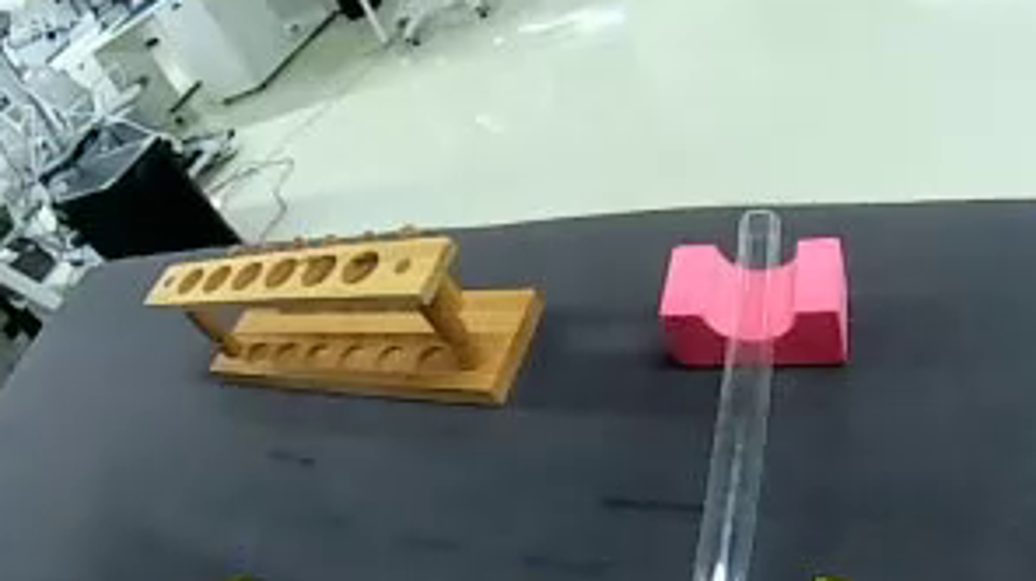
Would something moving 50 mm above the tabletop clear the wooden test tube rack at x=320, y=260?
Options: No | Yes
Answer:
No
